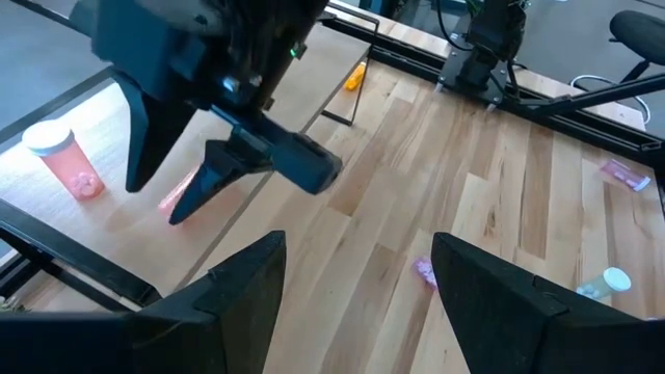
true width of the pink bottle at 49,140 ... 1.0 inches
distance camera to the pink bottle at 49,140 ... 8.7 inches
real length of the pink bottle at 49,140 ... 2.5 inches
